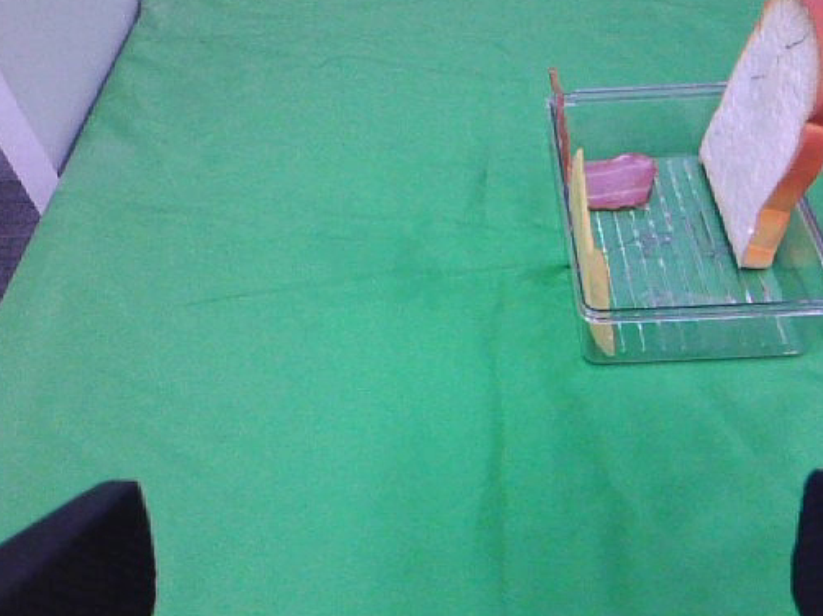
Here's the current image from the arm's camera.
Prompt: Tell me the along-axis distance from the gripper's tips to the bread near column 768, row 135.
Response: Close to 34.9 centimetres.

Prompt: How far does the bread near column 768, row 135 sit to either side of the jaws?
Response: Close to 16.7 centimetres right.

